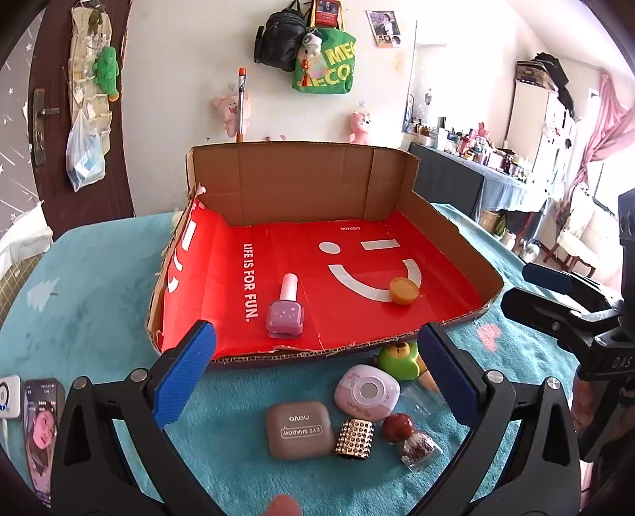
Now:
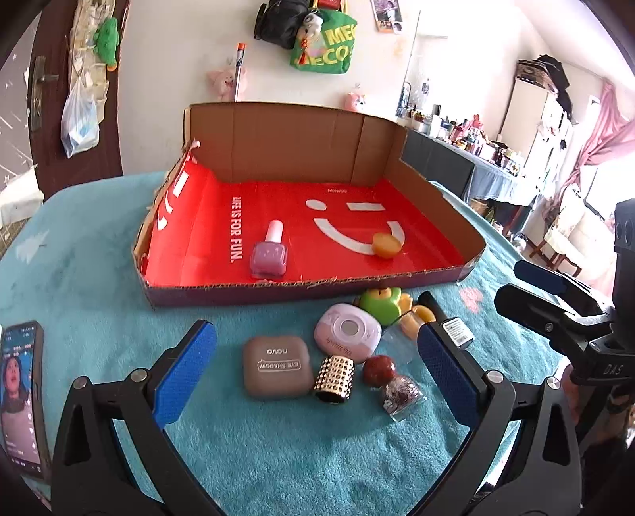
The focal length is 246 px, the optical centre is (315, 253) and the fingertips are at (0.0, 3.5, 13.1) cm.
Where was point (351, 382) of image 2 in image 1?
[370, 443]
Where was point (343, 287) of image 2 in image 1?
[362, 348]
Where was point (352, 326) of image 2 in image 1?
[371, 388]
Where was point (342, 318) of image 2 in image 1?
[362, 381]
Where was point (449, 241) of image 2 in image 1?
[467, 278]
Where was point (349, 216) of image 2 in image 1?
[364, 258]
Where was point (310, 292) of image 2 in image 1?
[329, 356]
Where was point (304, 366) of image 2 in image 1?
[326, 430]
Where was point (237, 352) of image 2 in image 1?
[260, 418]
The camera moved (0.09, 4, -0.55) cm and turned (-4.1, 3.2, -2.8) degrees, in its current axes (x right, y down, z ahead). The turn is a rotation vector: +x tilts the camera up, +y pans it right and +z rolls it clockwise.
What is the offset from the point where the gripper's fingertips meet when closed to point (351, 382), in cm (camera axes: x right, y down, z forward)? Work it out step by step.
Match in image 1: (370, 443)
Lens distortion: too large to triangulate
Estimated depth ≈ 15.5 cm
Right of the camera ≈ 2.5 cm
Down from the camera ≈ 9.1 cm
From the fingertips = (right, down, depth) − fingertips = (2.5, 9.1, 15.5) − (0.0, 3.5, 13.1) = (2.5, 5.6, 2.4) cm
Between the fingers? no
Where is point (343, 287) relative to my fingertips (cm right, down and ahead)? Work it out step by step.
Match in image 1: (362, 348)
Lens distortion: too large to triangulate
Estimated depth ≈ 20.7 cm
Right of the camera = (x − centre x) × depth / focal length = (343 − 315) × 20.7 / 246 = 2.4 cm
Down from the camera = (y − centre y) × depth / focal length = (287 − 253) × 20.7 / 246 = 2.9 cm
From the fingertips = (right, down, depth) − fingertips = (2.4, 2.9, 20.7) − (0.0, 3.5, 13.1) = (2.4, -0.6, 7.6) cm
Between the fingers? no
